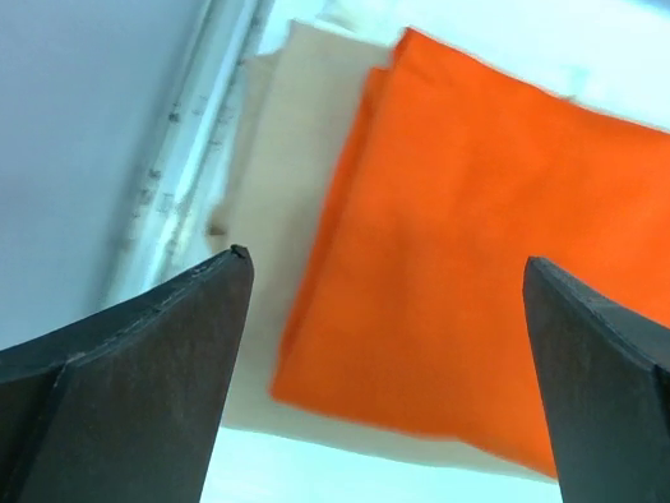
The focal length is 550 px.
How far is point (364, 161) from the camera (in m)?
0.31
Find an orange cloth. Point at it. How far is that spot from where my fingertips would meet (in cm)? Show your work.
Where the fingertips would meet: pixel (383, 266), depth: about 14.9 cm
Orange cloth: pixel (490, 176), depth: about 32.7 cm
Ahead = object depth - fingertip depth = 32.7 - 14.9 = 17.8 cm
Right of the fingertips: about 5.7 cm
Down from the fingertips: about -3.3 cm
Distance = sqrt(ahead^2 + right^2 + down^2) = sqrt(17.8^2 + 5.7^2 + (-3.3)^2) = 19.0 cm
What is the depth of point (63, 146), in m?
0.29
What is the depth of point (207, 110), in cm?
34.0
